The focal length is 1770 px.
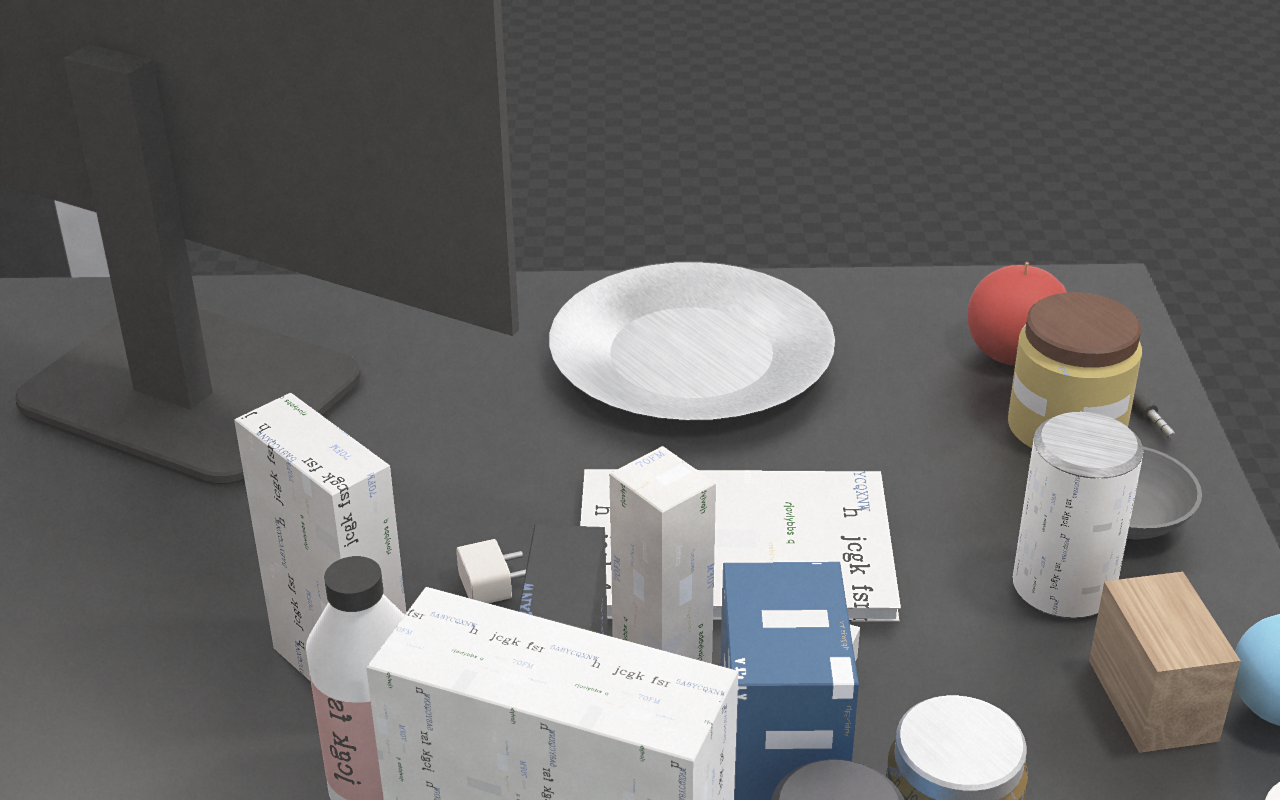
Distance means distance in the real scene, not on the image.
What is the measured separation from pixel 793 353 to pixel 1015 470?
202 millimetres

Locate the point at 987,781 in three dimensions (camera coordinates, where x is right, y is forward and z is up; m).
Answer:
(0.173, 0.880, -0.190)

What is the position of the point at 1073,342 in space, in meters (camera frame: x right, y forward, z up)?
(0.299, 1.220, 0.040)

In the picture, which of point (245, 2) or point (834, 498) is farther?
point (834, 498)

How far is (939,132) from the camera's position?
145.22 inches

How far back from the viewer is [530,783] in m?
0.806

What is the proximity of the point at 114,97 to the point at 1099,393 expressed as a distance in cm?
69.8

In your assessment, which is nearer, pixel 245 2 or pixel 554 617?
pixel 554 617

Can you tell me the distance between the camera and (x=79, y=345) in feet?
4.531

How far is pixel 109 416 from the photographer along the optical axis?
1.304 m

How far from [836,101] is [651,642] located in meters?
2.946

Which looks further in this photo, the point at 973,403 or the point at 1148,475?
the point at 973,403

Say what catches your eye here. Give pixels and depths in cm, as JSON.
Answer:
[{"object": "box", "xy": [663, 555], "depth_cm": 95.5}]

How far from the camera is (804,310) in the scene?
1.405 metres

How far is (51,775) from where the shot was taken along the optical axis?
3.379ft

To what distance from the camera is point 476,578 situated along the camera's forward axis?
3.716 feet

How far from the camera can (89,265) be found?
237.7cm

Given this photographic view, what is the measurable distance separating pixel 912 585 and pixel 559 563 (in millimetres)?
346
